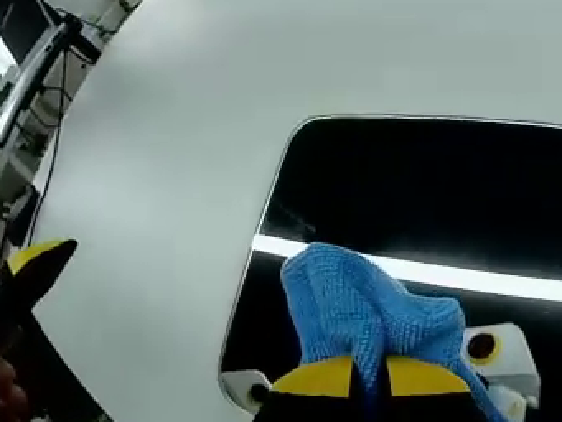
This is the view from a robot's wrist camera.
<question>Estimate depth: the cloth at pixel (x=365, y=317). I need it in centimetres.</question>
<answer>10.5</answer>
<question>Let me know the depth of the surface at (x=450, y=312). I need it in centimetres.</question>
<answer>10.0</answer>
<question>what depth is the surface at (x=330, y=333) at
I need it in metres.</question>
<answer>0.108</answer>
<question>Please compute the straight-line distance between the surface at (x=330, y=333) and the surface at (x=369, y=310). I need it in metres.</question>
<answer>0.015</answer>
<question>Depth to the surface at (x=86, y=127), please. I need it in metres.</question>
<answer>0.439</answer>
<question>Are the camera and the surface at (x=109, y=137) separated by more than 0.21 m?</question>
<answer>Yes</answer>
